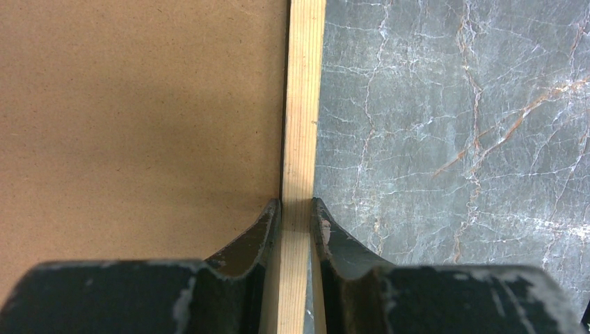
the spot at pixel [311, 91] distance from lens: 13.2 cm
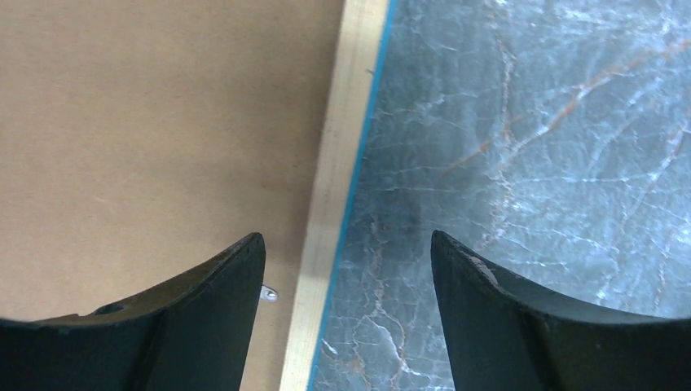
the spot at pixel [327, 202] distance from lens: 16.3 cm
